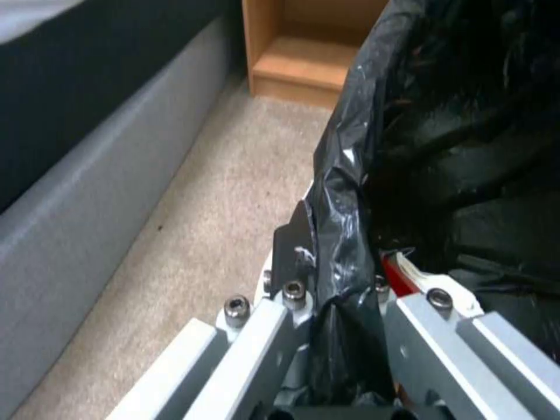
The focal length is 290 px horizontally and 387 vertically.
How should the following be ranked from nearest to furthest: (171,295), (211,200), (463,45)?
(463,45) < (171,295) < (211,200)

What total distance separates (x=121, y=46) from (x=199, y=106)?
0.266 metres

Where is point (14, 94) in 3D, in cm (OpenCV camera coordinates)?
(-31.4, -10.6, 33.2)

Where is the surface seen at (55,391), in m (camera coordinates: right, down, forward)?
(-0.326, 0.192, 0.406)

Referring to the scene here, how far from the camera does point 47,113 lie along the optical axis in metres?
0.371

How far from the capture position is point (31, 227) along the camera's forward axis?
14.29 inches

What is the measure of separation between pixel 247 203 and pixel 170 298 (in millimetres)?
210

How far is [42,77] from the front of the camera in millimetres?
354

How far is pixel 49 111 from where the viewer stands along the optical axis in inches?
14.65

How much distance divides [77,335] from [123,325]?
0.072 metres

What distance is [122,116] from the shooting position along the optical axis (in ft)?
1.586

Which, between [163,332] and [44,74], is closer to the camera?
[44,74]

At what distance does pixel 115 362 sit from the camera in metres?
0.425

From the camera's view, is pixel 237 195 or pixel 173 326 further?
pixel 237 195

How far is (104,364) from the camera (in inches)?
16.70

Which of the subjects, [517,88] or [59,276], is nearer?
[517,88]

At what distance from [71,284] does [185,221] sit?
20.8 centimetres

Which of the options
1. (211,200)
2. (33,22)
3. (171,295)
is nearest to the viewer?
(33,22)

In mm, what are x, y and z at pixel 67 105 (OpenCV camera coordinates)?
(-298, -114, 393)

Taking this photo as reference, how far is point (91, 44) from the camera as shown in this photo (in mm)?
401

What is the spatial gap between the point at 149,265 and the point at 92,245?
97mm

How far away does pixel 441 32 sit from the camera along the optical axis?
0.433ft

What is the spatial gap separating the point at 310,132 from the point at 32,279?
1.942 ft
